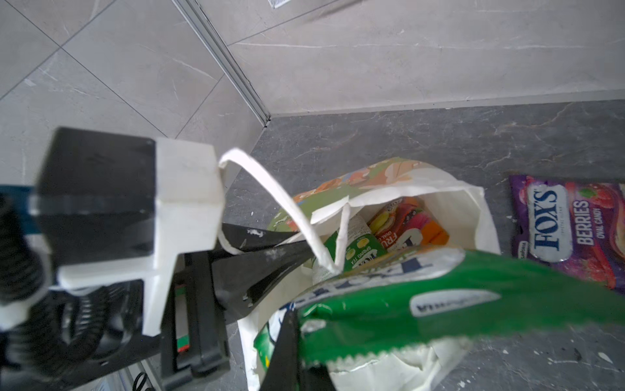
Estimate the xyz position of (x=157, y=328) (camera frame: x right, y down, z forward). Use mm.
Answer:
(-71, 62, 109)

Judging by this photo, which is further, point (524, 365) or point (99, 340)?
point (524, 365)

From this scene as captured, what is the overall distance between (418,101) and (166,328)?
22.25 inches

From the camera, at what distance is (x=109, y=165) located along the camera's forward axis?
0.06m

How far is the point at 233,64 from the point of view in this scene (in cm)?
68.1

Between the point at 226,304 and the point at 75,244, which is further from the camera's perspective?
the point at 226,304

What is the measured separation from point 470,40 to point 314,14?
29.3 cm

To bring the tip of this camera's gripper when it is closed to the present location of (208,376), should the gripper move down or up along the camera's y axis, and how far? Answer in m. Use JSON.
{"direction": "down", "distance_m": 0.042}

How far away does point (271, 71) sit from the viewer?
642 mm

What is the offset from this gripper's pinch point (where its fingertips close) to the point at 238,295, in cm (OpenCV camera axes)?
(-3.4, 0.3, 3.1)

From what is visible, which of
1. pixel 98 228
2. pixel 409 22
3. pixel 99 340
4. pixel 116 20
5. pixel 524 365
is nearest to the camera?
pixel 98 228

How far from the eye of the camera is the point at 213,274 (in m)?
0.12

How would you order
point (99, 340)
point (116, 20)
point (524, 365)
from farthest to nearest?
point (116, 20) > point (524, 365) > point (99, 340)

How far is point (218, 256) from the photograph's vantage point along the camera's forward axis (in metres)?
0.14

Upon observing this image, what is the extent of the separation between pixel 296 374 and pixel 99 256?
6.7 centimetres

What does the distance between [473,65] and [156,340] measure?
1.861ft

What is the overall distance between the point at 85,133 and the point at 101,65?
1.977 feet

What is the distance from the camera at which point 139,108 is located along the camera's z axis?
0.54 meters

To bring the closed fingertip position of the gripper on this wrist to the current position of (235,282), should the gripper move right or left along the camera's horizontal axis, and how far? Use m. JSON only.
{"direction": "left", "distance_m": 0.036}

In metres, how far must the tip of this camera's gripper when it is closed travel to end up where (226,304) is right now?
0.05

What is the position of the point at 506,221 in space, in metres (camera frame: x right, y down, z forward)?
(0.295, 0.034, 0.312)

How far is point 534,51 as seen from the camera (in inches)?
13.56

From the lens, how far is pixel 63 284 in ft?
0.22

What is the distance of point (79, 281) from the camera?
0.07 meters

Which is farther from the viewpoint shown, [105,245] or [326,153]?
[326,153]

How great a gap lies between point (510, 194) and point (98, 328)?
473 mm

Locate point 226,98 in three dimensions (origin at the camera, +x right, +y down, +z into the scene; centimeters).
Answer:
(-23.9, -29.5, 70.9)
